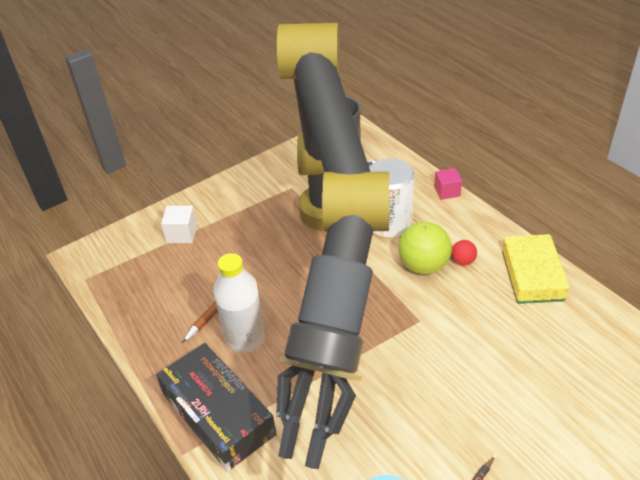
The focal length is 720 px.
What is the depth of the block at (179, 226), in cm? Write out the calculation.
Real size ≈ 5.8 cm
Edges: (179, 206), (179, 242)
Size in pixels = 242 - 206 = 36 px
Distance = focal length × real size / size in pixels = 720 × 5.8 / 36 = 116.0 cm
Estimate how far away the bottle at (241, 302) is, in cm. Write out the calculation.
Real size ≈ 5.4 cm
Edges: (217, 307), (258, 299)
Size in pixels = √((258 - 217)² + (307 - 299)²) = 42 px
Distance = focal length × real size / size in pixels = 720 × 5.4 / 42 = 92.6 cm
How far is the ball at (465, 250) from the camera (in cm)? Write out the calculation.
Real size ≈ 3.9 cm
Edges: (455, 261), (473, 243)
Size in pixels = √((473 - 455)² + (261 - 243)²) = 25 px
Distance = focal length × real size / size in pixels = 720 × 3.9 / 25 = 112.3 cm
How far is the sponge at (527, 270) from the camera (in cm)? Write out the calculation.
Real size ≈ 7.7 cm
Edges: (509, 276), (559, 262)
Size in pixels = √((559 - 509)² + (276 - 262)²) = 52 px
Distance = focal length × real size / size in pixels = 720 × 7.7 / 52 = 106.6 cm
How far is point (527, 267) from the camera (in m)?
1.050
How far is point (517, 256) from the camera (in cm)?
106.7
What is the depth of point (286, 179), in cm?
127.5
